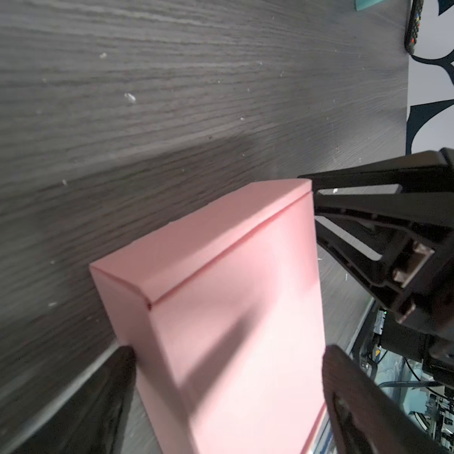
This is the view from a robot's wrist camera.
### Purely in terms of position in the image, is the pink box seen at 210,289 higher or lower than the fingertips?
higher

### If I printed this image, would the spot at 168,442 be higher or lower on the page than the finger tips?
lower

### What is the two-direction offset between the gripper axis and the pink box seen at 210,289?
4 mm left and 28 mm up

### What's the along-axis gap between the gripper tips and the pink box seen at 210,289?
6 mm

